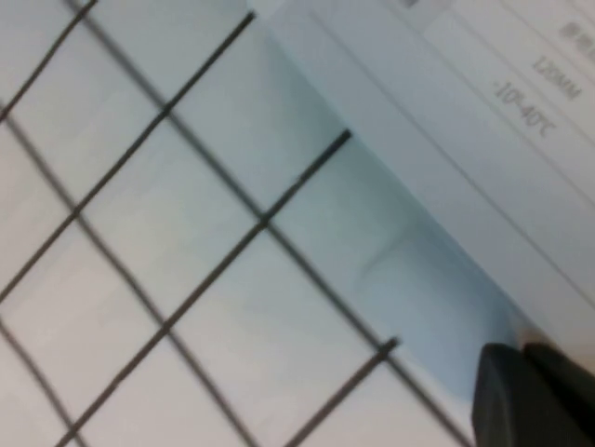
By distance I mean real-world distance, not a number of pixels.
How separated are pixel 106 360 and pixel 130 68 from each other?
9.2 cm

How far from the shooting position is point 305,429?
0.15 meters

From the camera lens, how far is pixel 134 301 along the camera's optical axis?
175mm

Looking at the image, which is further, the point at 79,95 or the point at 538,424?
the point at 79,95

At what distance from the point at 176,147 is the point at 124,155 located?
0.062ft

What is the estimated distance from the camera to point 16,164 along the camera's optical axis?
19.4 cm

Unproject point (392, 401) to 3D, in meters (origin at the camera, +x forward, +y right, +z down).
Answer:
(0.144, 0.025, 0.042)

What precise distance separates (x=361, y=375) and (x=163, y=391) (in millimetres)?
61

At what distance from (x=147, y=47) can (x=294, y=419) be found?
12.0cm

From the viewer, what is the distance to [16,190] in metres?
0.19

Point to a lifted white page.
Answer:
[465, 158]

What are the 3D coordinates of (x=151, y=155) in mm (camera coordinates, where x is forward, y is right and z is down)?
(173, -44, -25)

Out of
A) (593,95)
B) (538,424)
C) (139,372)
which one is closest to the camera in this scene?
(538,424)

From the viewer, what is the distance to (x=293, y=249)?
0.15 m

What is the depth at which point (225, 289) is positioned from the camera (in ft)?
0.53

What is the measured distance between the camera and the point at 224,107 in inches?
6.49

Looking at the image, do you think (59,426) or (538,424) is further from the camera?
(59,426)

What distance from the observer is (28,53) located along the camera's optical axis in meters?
0.20
